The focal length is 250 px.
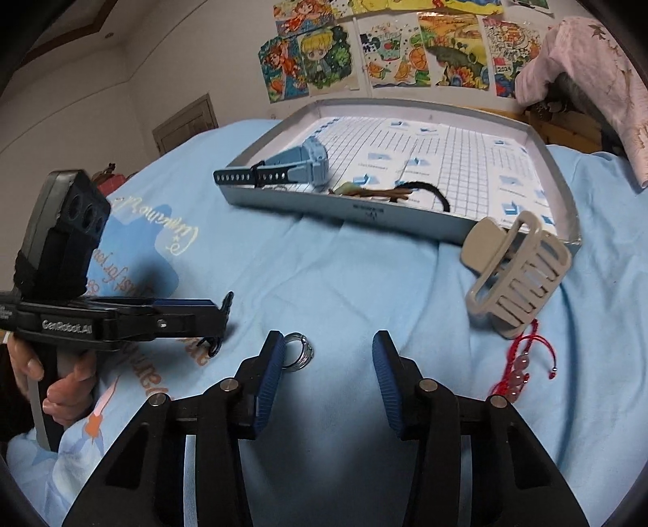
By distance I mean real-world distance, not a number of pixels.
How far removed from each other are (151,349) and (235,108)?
152.3 cm

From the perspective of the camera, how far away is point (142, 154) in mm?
1682

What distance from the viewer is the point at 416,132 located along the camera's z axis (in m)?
0.273

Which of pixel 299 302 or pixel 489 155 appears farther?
pixel 489 155

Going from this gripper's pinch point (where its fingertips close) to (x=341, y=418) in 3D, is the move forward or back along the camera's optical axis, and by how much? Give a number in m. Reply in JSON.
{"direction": "back", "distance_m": 0.034}

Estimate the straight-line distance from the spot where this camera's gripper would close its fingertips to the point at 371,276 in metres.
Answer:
0.051

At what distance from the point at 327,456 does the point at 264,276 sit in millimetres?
123

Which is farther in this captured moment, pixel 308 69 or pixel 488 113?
pixel 308 69

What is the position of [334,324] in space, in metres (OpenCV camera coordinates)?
(0.004, 0.026, 0.129)

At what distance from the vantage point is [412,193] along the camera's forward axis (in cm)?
20.4

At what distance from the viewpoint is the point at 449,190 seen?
197mm

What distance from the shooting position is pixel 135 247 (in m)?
0.227

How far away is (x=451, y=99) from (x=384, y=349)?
108.9 cm

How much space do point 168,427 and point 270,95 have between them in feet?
4.658

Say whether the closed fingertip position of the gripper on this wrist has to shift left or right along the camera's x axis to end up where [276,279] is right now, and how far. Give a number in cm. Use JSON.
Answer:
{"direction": "left", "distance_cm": 3.6}

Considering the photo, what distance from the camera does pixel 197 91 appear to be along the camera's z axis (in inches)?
45.30

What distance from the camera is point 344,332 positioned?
0.124m

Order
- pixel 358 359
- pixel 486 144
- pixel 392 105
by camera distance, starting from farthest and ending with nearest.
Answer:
1. pixel 392 105
2. pixel 486 144
3. pixel 358 359

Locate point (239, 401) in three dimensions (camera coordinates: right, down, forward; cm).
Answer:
(-2.7, 4.0, 6.8)

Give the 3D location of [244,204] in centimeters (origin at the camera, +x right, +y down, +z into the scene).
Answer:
(-8.8, -7.4, 24.9)

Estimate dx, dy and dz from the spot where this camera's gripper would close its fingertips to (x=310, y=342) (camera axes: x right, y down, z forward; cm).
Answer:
(-0.9, -0.2, -0.7)

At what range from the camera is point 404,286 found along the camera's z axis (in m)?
0.143

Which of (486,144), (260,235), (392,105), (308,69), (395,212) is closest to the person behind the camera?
(395,212)

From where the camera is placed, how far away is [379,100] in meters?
0.310

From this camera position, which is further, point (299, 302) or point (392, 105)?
point (392, 105)

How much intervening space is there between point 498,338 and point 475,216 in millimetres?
112

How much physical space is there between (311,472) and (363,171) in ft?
0.817
